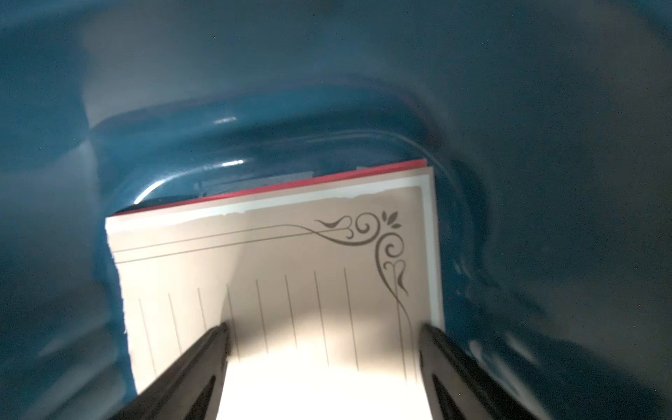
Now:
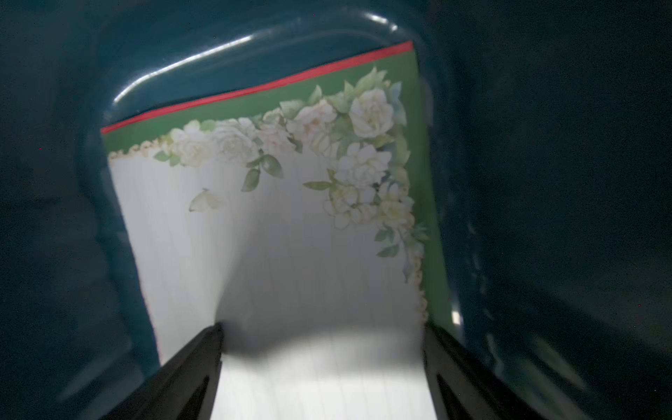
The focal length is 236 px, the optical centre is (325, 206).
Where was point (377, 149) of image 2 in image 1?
moved
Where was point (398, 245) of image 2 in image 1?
moved
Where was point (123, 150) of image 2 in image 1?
moved
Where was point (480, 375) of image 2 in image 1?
on the gripper
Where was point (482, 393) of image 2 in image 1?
on the gripper
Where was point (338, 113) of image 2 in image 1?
moved
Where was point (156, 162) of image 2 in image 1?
moved
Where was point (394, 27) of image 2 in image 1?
moved
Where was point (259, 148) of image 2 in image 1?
moved
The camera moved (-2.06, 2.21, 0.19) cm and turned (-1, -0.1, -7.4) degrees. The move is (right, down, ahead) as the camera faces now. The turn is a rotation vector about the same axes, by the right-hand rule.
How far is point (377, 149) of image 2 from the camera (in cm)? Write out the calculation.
Match in image 1: it moved, so can't triangulate
Depth by eye ≈ 8.4 cm
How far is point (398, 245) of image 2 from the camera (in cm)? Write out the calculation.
Match in image 1: it moved, so can't triangulate
Depth by eye ≈ 8.8 cm
